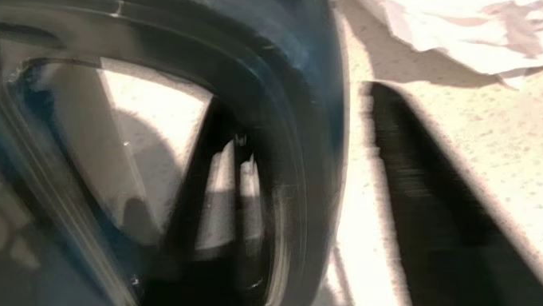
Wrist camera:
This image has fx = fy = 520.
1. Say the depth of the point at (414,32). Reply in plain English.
Maybe 338 millimeters.
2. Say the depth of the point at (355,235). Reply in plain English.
Looks like 285 millimeters.
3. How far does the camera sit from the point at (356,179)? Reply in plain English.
299 millimeters or so.
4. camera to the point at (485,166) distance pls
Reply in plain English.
I'd estimate 321 millimeters.
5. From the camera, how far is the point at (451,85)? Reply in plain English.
It's 359 millimeters away.
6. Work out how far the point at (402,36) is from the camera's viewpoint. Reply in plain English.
It's about 337 millimeters away.
